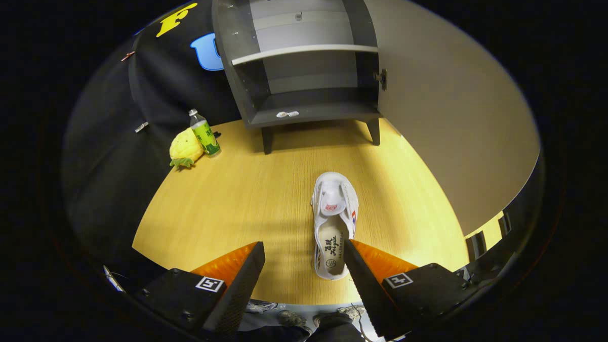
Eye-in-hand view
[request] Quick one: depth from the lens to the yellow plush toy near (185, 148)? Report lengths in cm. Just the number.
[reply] 50.2
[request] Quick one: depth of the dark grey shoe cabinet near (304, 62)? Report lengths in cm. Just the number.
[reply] 51.5
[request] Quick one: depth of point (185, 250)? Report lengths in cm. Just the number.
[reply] 28.2
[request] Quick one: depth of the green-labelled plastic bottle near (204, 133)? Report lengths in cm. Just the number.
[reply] 47.7
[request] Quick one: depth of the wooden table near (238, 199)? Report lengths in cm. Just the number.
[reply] 39.4
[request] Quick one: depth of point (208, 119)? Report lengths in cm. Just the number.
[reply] 73.6
